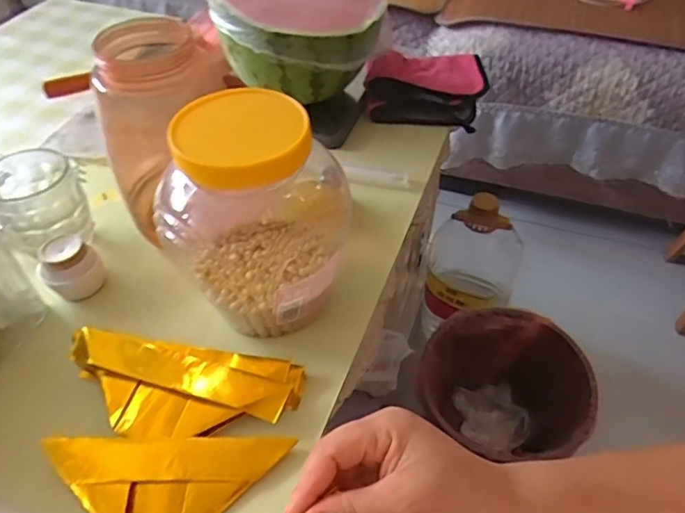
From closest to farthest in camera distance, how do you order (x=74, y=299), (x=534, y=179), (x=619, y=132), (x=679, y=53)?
(x=74, y=299)
(x=679, y=53)
(x=619, y=132)
(x=534, y=179)

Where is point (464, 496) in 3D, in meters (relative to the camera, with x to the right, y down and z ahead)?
(0.068, 0.133, 0.297)

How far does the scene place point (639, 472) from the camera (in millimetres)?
344

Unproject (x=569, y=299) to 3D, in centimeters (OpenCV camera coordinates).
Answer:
(55.9, 10.7, 130.7)

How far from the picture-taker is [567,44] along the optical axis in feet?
3.238

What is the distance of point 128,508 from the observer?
385 millimetres

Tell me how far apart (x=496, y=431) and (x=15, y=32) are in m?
0.983

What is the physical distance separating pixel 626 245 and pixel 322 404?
1.051 m

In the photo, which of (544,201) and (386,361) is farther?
(544,201)

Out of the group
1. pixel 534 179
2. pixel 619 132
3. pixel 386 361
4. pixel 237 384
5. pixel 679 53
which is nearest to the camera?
pixel 237 384

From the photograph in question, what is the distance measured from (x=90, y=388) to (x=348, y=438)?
255 mm

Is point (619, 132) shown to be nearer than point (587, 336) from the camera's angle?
Yes

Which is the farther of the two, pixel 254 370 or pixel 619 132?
pixel 619 132

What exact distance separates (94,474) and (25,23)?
0.816 meters

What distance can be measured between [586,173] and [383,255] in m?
0.774

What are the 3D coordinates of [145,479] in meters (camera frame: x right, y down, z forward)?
(-0.138, 0.157, 0.392)

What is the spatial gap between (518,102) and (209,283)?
824 millimetres

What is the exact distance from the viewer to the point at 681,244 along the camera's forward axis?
1140 millimetres

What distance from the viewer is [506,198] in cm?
128.1

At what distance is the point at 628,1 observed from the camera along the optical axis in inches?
43.55

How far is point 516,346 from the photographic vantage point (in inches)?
30.70

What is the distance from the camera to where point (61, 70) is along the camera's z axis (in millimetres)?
834

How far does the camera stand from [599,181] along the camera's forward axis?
3.786 feet
